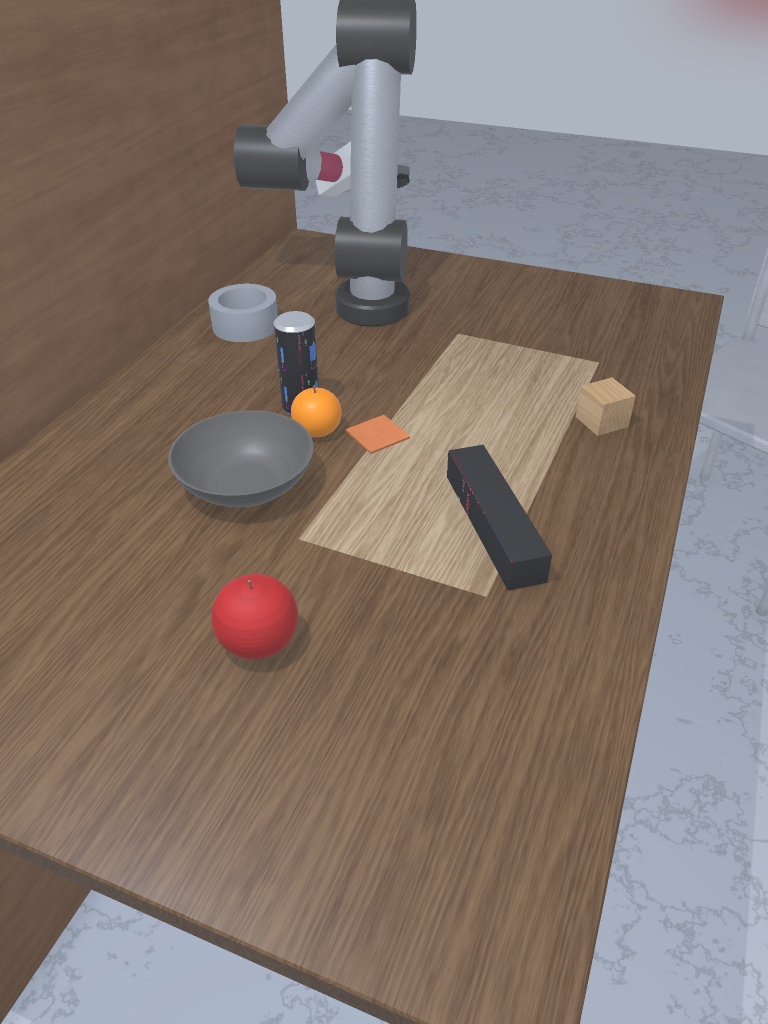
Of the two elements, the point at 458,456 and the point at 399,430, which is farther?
the point at 399,430

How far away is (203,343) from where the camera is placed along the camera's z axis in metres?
1.28

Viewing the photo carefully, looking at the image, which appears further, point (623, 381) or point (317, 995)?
point (317, 995)

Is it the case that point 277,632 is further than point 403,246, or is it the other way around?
point 403,246

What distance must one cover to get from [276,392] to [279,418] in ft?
0.48

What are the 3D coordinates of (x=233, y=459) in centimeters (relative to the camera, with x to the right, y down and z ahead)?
(-19.0, -6.6, 104.2)

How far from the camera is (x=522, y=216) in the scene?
4.02 metres

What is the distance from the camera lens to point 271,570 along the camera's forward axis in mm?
898

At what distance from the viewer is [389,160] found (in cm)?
121.7

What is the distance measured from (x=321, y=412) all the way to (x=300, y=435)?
4.9 cm

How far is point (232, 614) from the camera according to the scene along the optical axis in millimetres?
758

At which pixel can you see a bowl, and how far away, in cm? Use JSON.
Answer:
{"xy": [241, 457], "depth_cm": 104.4}

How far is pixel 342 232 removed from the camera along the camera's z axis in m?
1.26

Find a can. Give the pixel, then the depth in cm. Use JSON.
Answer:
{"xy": [295, 355], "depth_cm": 106.0}

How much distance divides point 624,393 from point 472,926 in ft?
2.29

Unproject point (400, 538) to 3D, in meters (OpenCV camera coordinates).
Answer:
(0.019, 0.030, 0.936)

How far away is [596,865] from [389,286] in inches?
36.89

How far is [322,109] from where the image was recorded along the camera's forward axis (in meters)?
1.22

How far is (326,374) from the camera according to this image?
1.21m
